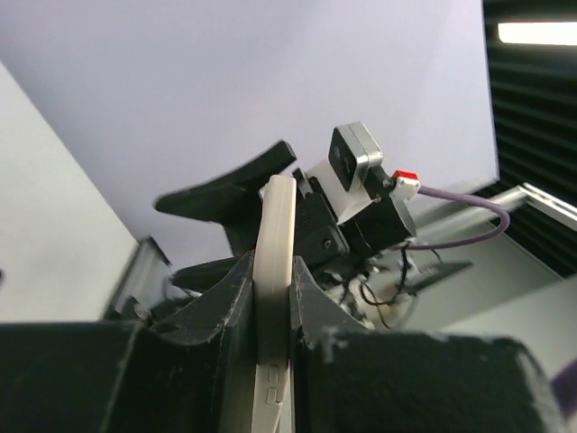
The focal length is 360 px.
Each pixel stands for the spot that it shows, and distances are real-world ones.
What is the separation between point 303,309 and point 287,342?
3.4 centimetres

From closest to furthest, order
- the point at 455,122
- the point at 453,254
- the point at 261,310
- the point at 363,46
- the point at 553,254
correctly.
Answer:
the point at 261,310
the point at 363,46
the point at 455,122
the point at 553,254
the point at 453,254

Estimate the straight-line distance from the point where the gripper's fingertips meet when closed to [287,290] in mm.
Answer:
37

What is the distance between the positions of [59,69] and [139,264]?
408mm

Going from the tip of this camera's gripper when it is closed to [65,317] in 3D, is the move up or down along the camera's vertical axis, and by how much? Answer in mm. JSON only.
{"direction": "down", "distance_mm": 124}

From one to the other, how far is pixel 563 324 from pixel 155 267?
2694 millimetres

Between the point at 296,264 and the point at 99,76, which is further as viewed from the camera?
the point at 99,76

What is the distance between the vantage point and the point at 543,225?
8.989 ft

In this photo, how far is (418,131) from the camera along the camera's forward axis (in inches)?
34.79

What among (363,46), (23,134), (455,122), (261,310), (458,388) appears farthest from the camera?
(455,122)

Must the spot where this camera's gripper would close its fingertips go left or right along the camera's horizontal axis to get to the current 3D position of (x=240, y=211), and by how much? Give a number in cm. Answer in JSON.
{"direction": "left", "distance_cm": 3.7}

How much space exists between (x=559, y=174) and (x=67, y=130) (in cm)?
298.2

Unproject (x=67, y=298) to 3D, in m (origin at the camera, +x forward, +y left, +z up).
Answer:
(0.531, 0.332, -0.117)

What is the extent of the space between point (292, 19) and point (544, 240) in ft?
9.645

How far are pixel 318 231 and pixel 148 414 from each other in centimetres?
22.5

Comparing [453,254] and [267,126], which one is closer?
[267,126]

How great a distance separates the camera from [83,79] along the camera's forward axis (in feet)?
2.227

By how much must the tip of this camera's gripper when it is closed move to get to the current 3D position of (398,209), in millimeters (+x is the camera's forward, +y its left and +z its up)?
(168, -106, 27)

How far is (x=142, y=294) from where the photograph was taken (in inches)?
28.73

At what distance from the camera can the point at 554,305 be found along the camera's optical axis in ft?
8.065

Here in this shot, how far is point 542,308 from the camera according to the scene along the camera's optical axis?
2.469 meters

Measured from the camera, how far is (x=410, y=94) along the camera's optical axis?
0.833 meters

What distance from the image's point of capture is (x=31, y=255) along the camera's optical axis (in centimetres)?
49.9

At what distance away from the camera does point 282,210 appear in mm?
131

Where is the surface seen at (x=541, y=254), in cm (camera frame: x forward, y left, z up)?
(283.3, -206.0, -27.8)

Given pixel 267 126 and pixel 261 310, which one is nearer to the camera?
pixel 261 310

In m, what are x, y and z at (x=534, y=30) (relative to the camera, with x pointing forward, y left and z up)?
(2.151, -1.520, 1.167)
